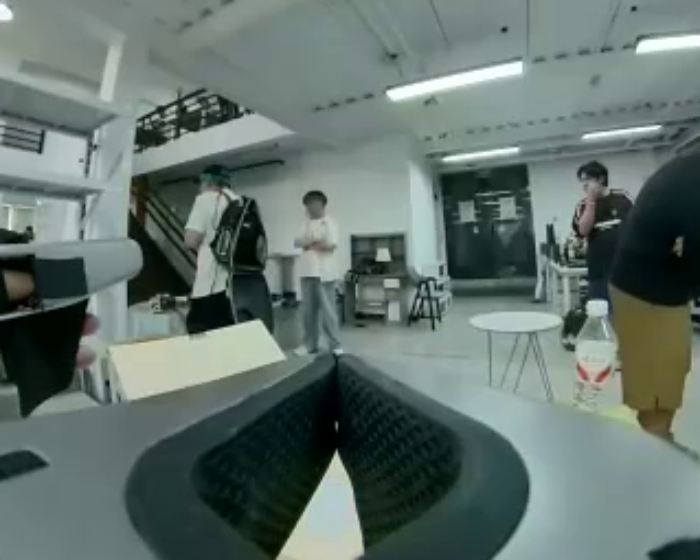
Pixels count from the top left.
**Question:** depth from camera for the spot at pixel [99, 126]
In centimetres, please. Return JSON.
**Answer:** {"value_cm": 154.4}

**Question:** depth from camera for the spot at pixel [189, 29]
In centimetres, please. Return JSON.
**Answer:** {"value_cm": 190.3}

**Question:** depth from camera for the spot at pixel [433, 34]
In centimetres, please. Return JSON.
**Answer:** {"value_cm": 219.9}

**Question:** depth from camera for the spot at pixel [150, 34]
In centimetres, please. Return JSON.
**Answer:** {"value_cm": 175.3}

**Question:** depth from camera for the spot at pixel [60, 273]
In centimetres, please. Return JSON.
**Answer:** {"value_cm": 13.3}

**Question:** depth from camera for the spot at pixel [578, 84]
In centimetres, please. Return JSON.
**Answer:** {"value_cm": 293.3}

